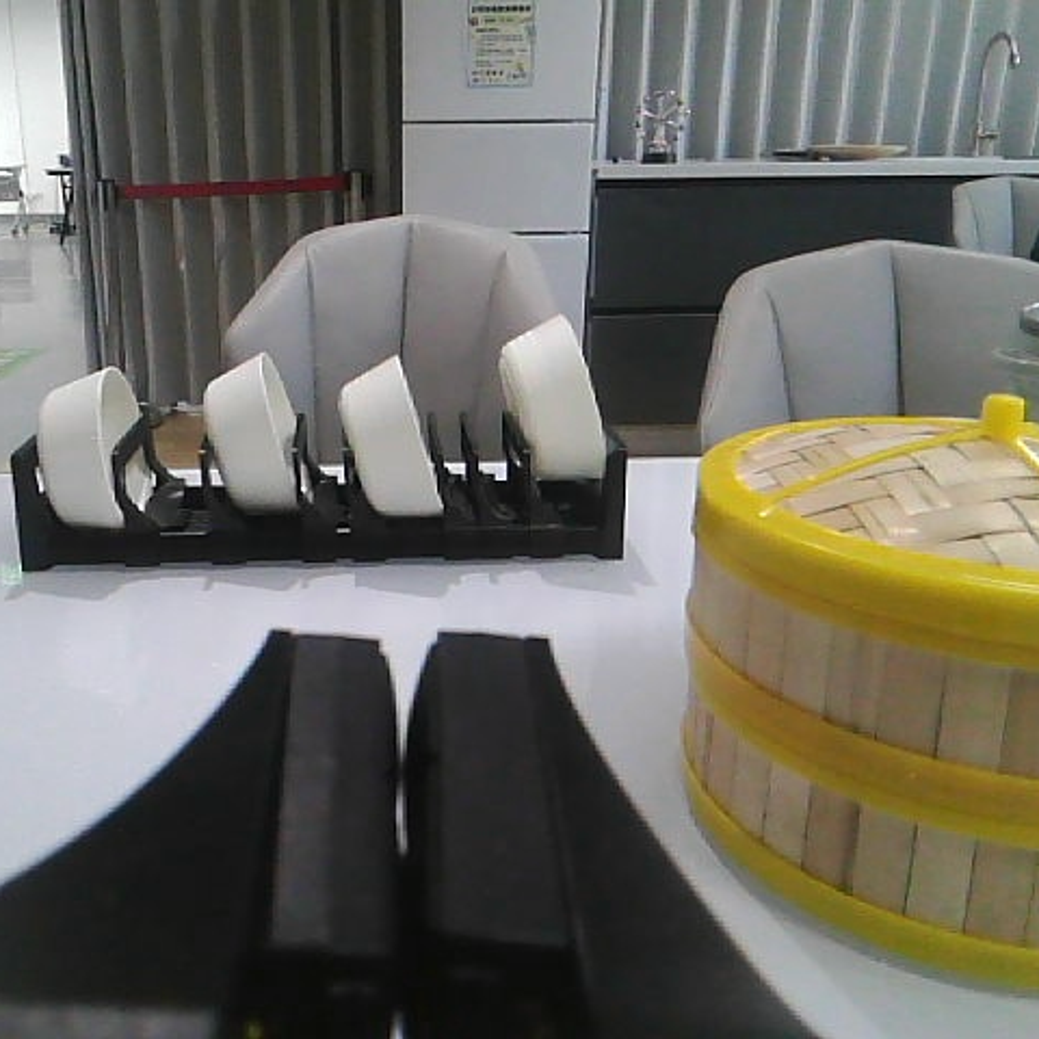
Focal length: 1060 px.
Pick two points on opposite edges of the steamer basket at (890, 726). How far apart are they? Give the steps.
Real size ≈ 20.3 cm
Edges: (889, 418), (889, 949)
Size in the image = 949 − 418 = 531 px
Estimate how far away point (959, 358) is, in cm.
109.0
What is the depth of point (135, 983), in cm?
6.8
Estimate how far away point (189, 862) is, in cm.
8.2
